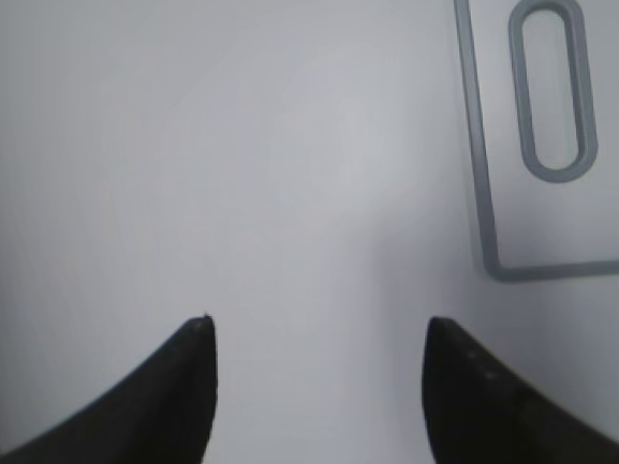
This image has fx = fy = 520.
Is pixel <531, 90> further back in the scene than pixel <45, 236>? True or false?
false

What's the distance to pixel <489, 177> from the camera position? Tell me briefly.
Roughly 32.2 centimetres from the viewpoint.

Of the two, pixel <590, 213> and pixel <89, 42>, which one is farther back? Answer in a sentence.
Pixel <89, 42> is the more distant one.

